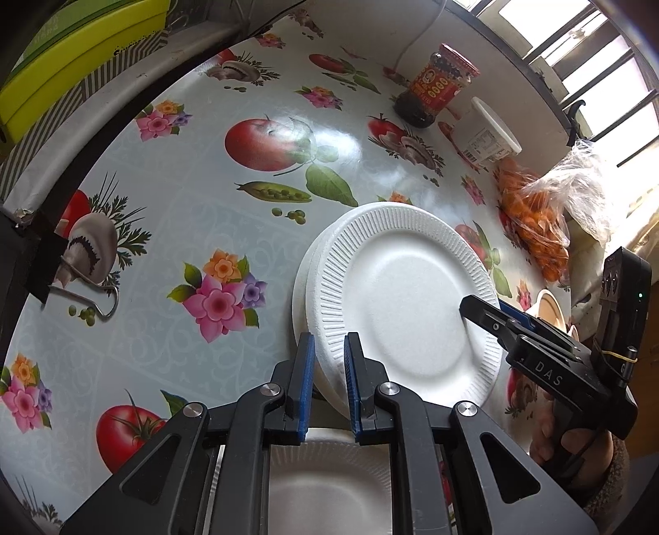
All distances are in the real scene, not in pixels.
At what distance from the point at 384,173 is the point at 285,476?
0.877ft

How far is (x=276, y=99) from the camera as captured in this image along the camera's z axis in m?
0.22

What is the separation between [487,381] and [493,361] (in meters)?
0.02

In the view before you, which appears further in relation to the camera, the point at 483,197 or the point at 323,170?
the point at 483,197

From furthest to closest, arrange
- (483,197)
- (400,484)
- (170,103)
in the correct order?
(483,197), (170,103), (400,484)

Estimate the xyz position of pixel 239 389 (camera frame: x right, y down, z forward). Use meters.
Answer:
(-0.053, 0.068, 0.134)

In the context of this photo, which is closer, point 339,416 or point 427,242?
point 339,416

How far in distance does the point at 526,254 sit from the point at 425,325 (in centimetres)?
34.5

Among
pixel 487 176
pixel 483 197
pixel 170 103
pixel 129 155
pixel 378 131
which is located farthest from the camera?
pixel 487 176

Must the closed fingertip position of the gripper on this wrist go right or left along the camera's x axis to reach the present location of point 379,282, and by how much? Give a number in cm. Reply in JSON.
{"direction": "right", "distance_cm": 3.3}

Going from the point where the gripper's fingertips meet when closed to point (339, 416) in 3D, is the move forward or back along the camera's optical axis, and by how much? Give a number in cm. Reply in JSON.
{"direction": "forward", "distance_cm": 2.0}

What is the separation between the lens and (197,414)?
0.199ft

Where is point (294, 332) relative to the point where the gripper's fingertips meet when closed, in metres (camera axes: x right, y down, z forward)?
(-0.020, -0.001, 0.019)

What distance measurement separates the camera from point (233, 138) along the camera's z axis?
0.605ft

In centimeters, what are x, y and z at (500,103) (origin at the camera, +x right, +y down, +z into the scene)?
(35.9, -35.9, 34.0)

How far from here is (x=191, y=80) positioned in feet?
0.61

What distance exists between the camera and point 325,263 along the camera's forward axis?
0.14 m

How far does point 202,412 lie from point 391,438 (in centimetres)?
5.8

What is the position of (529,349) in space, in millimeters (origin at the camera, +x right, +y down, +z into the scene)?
(120, 44, 110)

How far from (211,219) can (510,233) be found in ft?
1.37

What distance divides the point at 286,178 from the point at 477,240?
23.7 centimetres

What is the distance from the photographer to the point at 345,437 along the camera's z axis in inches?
4.74

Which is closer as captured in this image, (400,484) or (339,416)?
(400,484)

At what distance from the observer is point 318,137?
0.22 m

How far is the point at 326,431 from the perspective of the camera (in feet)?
0.39

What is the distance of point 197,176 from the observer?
0.532ft

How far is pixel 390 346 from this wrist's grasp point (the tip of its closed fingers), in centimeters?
4.2
